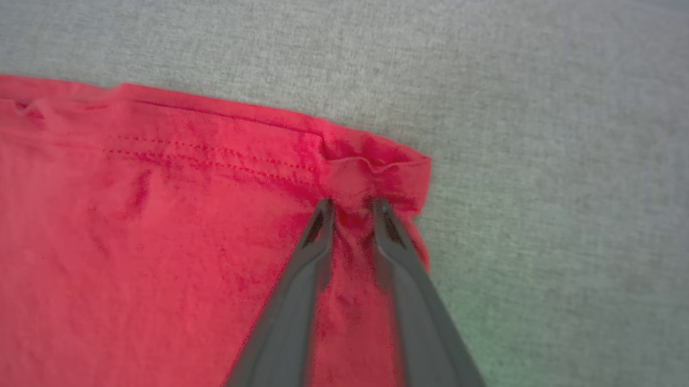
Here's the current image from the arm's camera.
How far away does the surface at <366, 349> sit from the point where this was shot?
93 mm.
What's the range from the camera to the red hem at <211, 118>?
105 mm.
